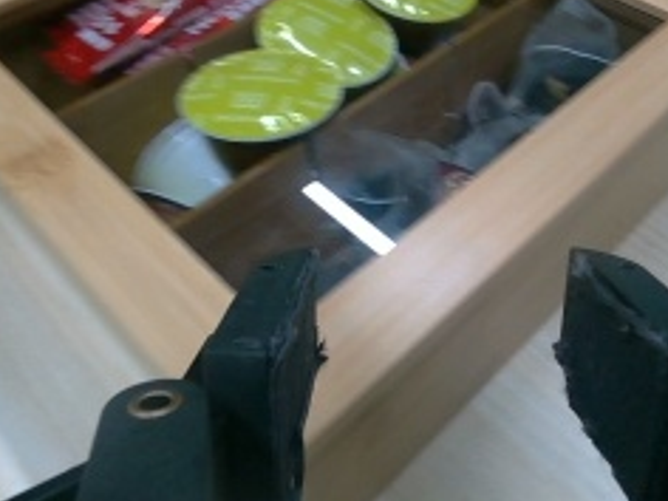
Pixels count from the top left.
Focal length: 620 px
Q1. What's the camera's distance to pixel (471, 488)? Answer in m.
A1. 0.201 metres

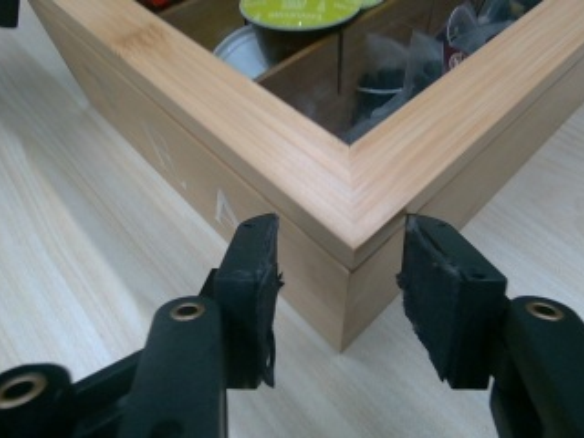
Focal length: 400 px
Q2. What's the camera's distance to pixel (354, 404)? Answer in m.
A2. 0.153 metres

